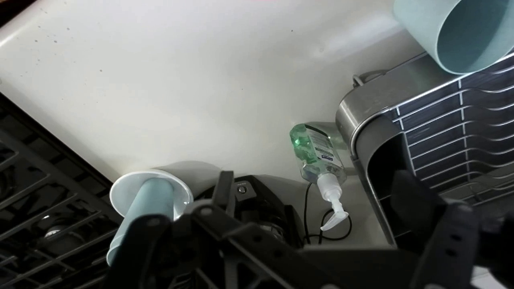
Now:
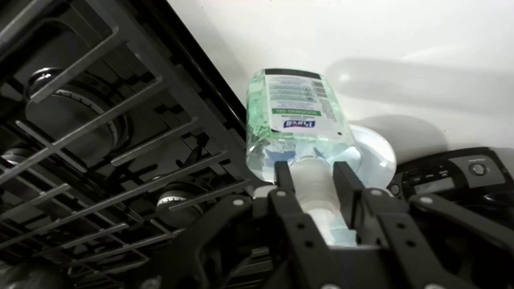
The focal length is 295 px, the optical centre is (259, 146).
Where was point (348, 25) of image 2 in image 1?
[136, 115]
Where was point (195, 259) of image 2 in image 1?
on the gripper
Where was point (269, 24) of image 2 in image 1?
[89, 116]
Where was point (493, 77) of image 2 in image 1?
[231, 137]
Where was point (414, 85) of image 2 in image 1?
[190, 143]
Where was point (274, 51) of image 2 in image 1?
[97, 130]
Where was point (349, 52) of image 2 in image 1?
[144, 128]
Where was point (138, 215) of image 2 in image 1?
[26, 248]
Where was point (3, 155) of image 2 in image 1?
out of view
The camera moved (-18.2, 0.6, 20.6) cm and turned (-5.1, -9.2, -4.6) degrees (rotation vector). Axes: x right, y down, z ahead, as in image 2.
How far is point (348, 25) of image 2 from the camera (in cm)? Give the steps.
Same point in image 1: (136, 115)
Lens distortion: small
Corrected for the turn = (136, 115) rotated by (5.1, 9.2, 4.6) degrees = (191, 83)
Shift in x = 191 − 348 = -157 px
Pixels from centre = 191 − 259 = -68 px
Depth = (focal length × move right − pixels from centre × move ahead) ÷ shift = (295 × (-18.2) − (-68) × 20.6) ÷ (-157) = (-5369 − (-1400.8)) ÷ (-157) = -3968.2 ÷ (-157) = 25.3 cm
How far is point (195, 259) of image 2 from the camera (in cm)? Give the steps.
Same point in image 1: it moves with the camera, so can't triangulate
Depth ≈ 8.9 cm
